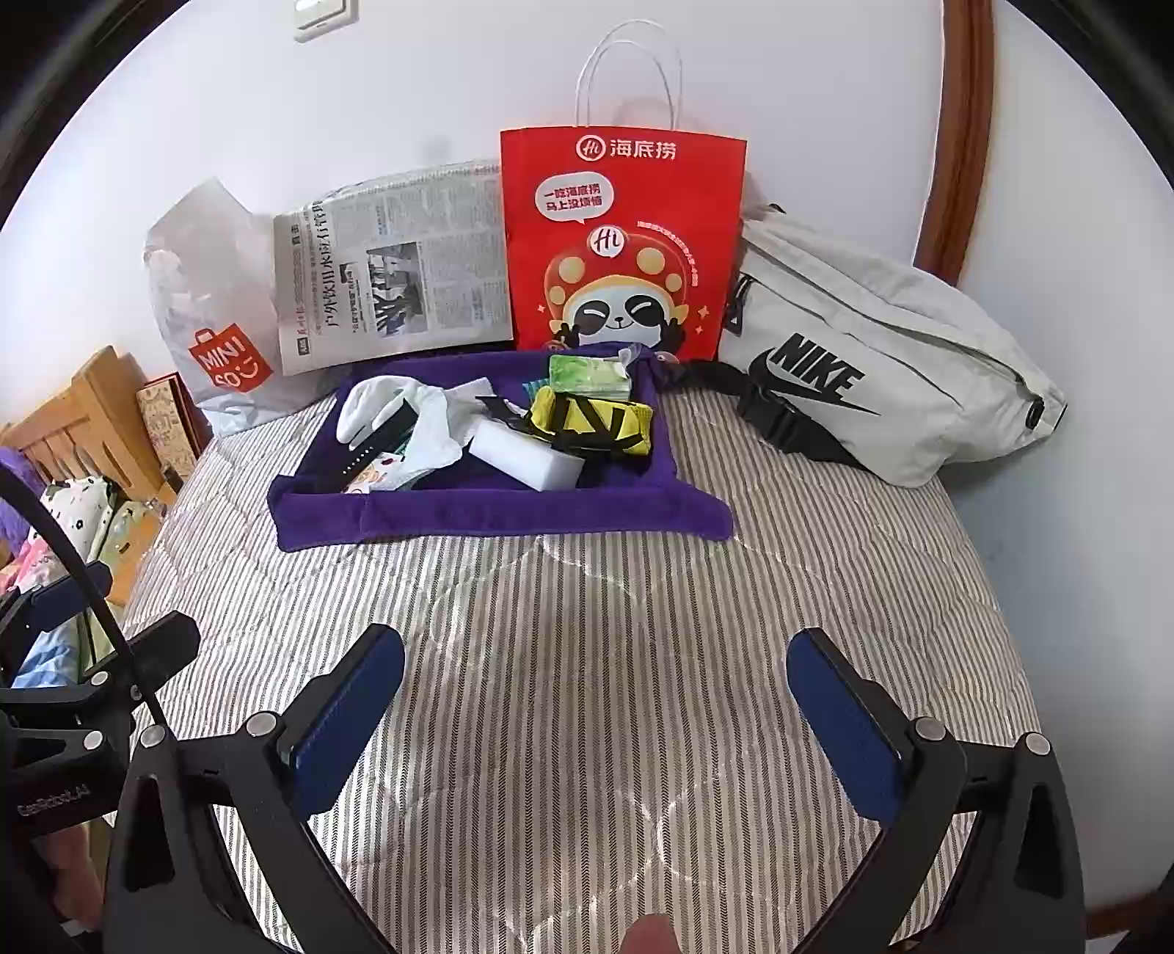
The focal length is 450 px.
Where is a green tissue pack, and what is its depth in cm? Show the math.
Location: (588, 375)
Endpoints: (548, 371), (631, 380)
Size in the image = √((631 - 548)² + (380 - 371)²) = 83 px
Real size ≈ 7.7 cm
Depth = focal length · real size / size in the image = 450 · 7.7 / 83 = 41.7 cm
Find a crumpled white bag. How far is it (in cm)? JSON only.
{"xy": [434, 441], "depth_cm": 37.0}
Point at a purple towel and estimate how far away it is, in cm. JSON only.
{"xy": [514, 514], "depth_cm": 33.6}
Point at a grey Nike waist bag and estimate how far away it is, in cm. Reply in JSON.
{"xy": [881, 368], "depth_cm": 33.8}
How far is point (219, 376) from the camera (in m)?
0.368
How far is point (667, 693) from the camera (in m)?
0.266
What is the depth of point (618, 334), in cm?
45.8
